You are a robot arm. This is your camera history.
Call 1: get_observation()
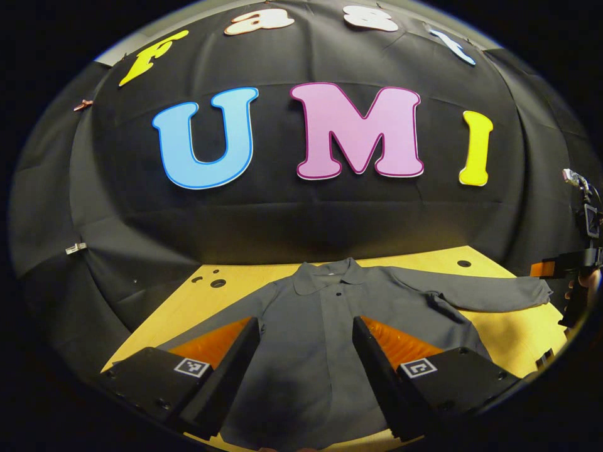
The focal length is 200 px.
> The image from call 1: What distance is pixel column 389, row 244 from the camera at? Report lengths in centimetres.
61.1 centimetres.
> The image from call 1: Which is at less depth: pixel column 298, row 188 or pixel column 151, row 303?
Pixel column 298, row 188.
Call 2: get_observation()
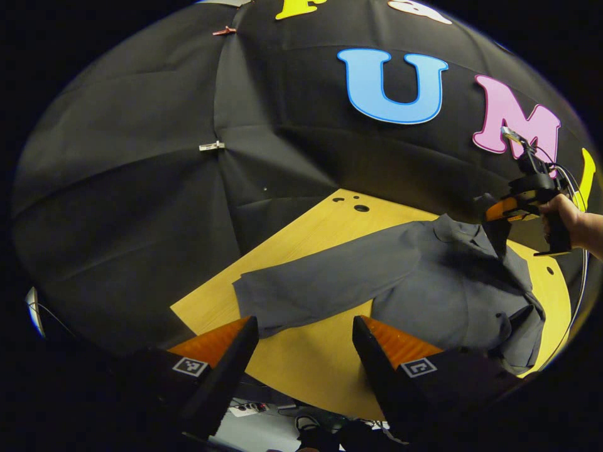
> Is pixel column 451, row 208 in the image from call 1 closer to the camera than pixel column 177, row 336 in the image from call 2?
Yes.
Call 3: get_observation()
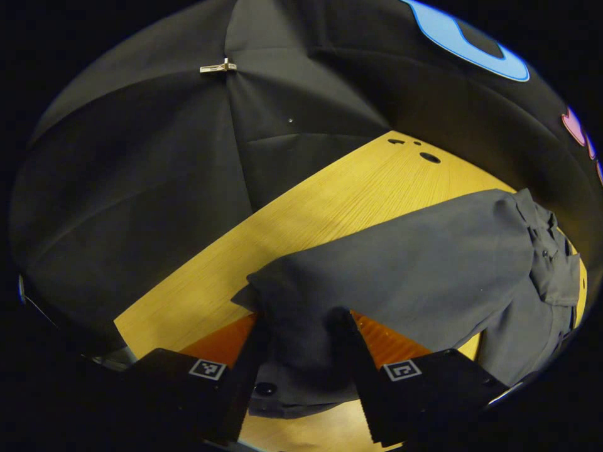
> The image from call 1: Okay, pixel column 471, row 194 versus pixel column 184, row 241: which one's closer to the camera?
Pixel column 471, row 194.
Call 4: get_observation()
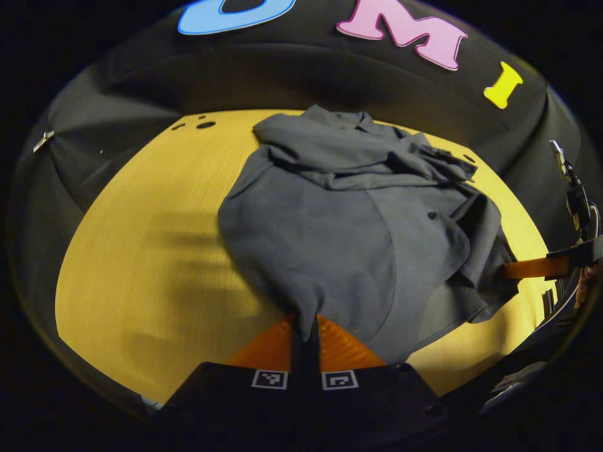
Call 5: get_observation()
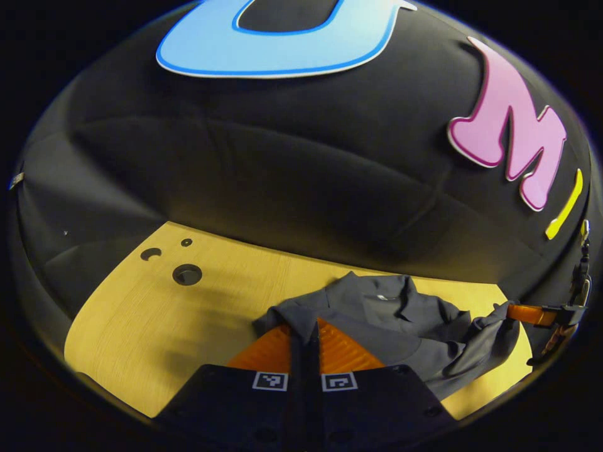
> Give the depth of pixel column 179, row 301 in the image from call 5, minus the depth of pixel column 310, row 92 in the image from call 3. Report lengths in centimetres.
-19.0 centimetres.
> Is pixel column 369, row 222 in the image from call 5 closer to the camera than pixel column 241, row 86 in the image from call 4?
Yes.
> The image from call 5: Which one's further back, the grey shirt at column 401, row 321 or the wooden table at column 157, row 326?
The grey shirt.
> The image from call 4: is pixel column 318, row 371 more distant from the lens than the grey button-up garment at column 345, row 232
No.
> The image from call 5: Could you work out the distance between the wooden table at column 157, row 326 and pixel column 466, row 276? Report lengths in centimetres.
69.8 centimetres.
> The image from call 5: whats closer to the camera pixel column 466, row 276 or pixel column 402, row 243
Pixel column 402, row 243.
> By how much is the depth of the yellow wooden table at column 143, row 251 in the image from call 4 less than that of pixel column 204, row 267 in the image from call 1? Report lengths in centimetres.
53.3 centimetres.
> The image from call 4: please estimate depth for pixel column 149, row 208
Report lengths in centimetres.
22.2 centimetres.
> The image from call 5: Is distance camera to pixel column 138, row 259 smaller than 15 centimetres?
No.
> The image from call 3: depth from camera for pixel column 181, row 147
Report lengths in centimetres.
40.9 centimetres.
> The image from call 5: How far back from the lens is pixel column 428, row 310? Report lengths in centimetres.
31.9 centimetres.
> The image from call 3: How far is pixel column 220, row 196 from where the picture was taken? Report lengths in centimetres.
55.8 centimetres.
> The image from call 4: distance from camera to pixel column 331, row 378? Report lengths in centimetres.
6.0 centimetres.
